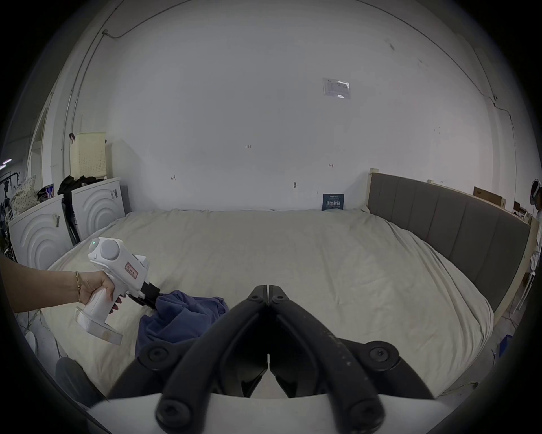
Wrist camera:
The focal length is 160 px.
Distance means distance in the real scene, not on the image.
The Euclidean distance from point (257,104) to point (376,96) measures 99.5 cm.
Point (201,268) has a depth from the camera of 48.4 cm.
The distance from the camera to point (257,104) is 96.2 cm.
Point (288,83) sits 90.0 cm from the camera.
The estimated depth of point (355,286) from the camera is 39.7 cm.
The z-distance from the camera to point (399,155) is 103.5 cm.
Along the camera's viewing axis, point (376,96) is 88.2 cm out.
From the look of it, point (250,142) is 105.4 cm from the camera.
